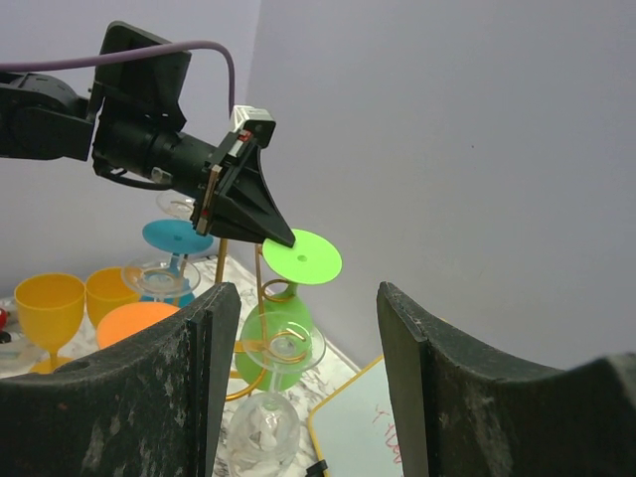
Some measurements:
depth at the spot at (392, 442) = 53.8 centimetres
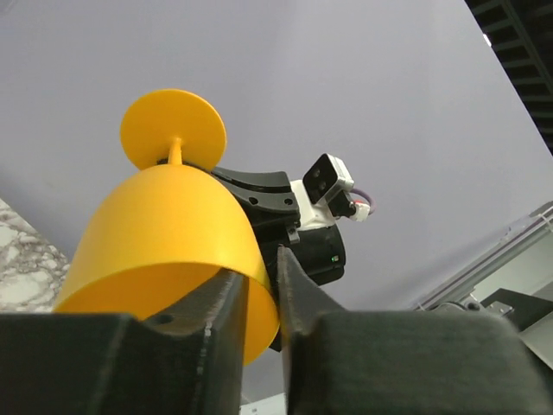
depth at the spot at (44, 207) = 74.0 centimetres
